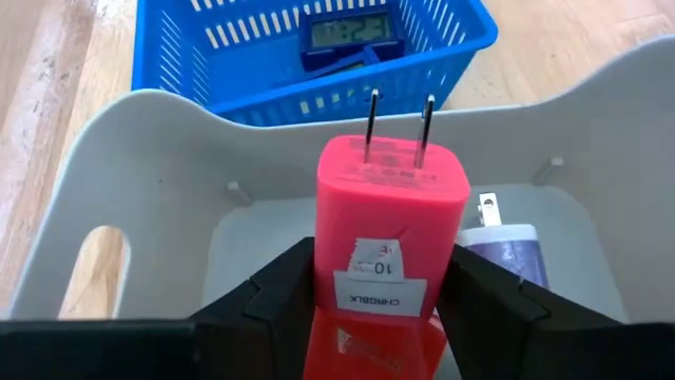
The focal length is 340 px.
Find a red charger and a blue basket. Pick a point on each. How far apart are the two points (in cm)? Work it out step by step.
Red charger: pixel (392, 183), depth ~ 7.2 cm
Blue basket: pixel (216, 52), depth ~ 21.5 cm
Gap across the image ~ 12.4 cm
Depth gap = 21.5 - 7.2 = 14.3 cm
Total distance = sqrt(gap across the image**2 + depth gap**2) = sqrt(12.4**2 + 14.3**2) = 18.9 cm
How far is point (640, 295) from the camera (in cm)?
12.1
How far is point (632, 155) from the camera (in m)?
0.12
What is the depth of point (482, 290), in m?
0.07
